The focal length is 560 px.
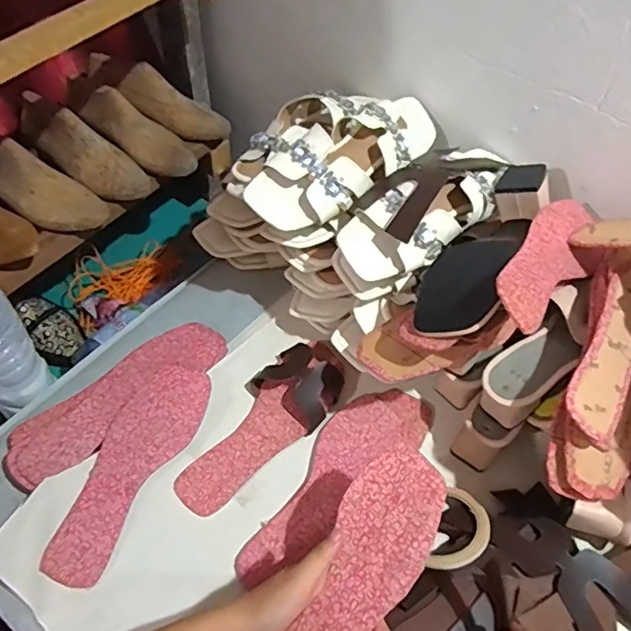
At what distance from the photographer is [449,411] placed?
0.666 meters

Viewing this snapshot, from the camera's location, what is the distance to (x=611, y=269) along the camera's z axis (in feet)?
1.831

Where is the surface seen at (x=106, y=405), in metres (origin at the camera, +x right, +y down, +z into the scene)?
(-0.236, 0.101, 0.627)

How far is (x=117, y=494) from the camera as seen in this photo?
1.883 feet

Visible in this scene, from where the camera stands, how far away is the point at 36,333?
83.4 cm

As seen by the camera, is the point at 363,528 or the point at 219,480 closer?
the point at 363,528

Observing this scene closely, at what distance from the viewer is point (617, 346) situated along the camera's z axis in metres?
0.512

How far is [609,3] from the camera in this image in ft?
1.695

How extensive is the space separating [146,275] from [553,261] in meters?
0.649

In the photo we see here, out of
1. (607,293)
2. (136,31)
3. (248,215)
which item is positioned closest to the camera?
(607,293)

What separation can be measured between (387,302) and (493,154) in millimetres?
236

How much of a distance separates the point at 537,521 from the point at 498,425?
0.334 ft

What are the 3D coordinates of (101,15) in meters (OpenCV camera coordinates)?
(-0.230, -0.322, 0.600)

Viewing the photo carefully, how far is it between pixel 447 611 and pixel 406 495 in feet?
0.376

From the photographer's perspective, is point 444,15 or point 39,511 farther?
point 444,15

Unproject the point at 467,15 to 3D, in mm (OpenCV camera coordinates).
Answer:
(164, -324, 604)

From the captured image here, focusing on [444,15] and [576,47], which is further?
[444,15]

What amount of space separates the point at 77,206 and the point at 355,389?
451 mm

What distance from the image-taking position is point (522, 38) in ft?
1.915

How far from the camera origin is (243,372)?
670 millimetres

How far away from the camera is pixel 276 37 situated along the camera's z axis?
0.865 meters

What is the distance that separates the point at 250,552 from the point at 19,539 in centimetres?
22.9

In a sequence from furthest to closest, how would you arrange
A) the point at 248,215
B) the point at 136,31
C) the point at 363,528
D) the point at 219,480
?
the point at 136,31, the point at 248,215, the point at 219,480, the point at 363,528
